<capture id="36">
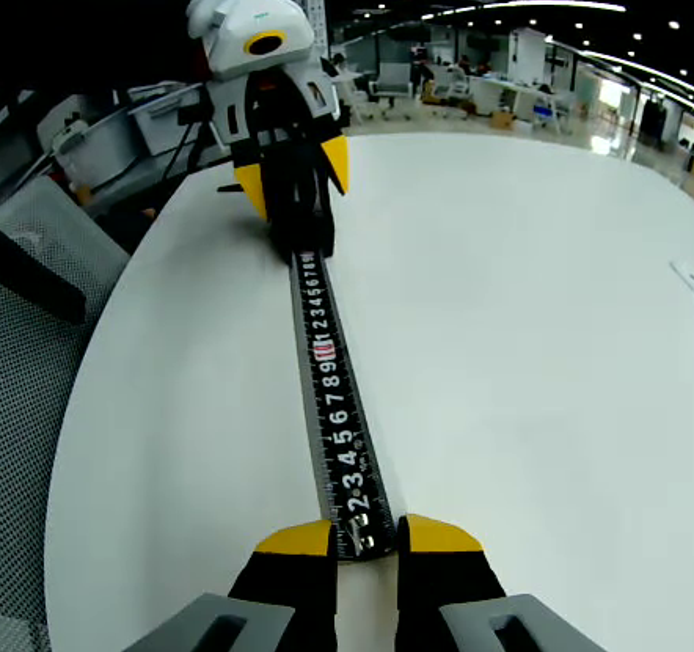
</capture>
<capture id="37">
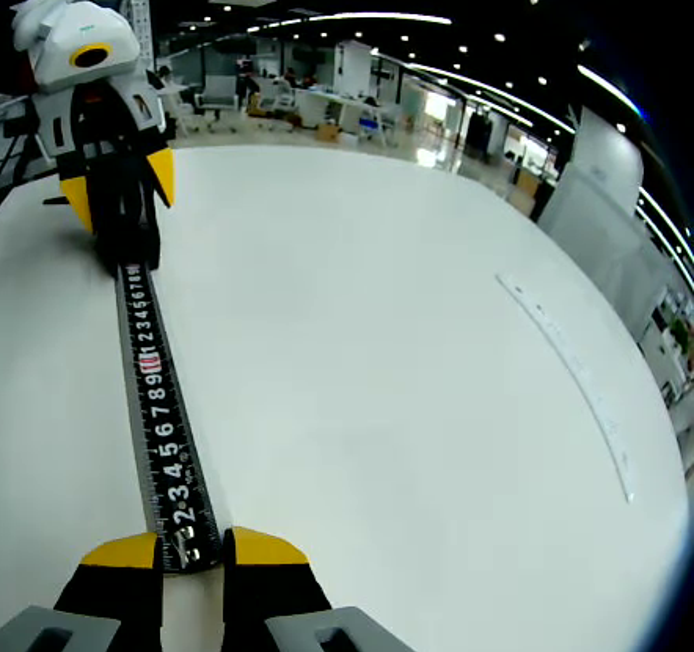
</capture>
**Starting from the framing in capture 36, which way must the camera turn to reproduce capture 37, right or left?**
Right

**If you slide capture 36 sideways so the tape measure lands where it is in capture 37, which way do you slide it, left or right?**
Left

